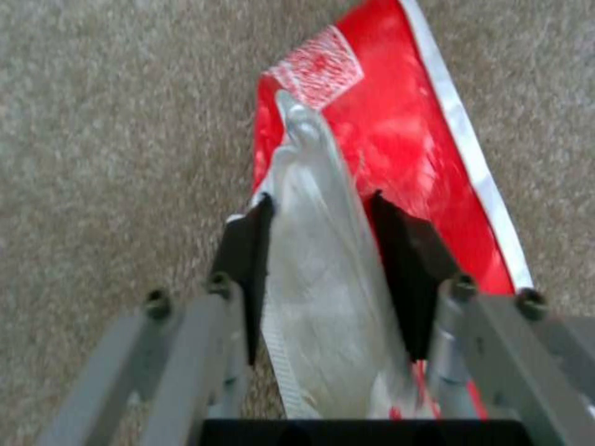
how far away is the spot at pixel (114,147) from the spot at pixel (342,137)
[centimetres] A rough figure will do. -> Roughly 10 cm
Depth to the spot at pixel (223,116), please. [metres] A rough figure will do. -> Roughly 0.14 m
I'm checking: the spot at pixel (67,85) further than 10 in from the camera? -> Nope
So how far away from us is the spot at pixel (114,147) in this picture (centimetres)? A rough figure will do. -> Roughly 13 cm
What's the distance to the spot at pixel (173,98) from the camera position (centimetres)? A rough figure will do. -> Roughly 14 cm
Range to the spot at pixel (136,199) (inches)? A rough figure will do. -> Roughly 5 in
